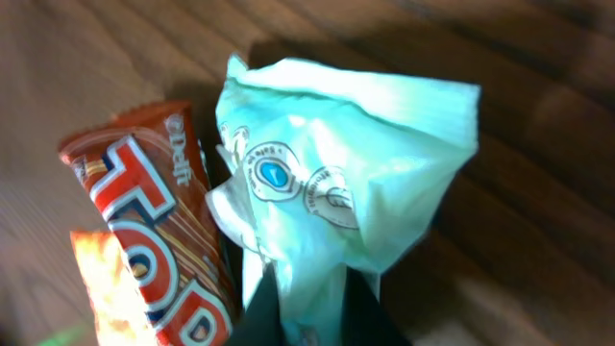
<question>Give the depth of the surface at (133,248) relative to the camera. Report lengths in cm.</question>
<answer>10.2 centimeters.</answer>
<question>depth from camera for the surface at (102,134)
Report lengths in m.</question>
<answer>0.103 meters.</answer>
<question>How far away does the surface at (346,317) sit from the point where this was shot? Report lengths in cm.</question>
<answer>6.8 centimeters.</answer>
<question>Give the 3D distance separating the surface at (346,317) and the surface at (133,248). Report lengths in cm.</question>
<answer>7.4 centimeters.</answer>
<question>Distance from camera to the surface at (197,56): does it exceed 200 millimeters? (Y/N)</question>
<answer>N.</answer>
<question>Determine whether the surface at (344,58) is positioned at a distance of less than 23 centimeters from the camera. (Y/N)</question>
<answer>Y.</answer>
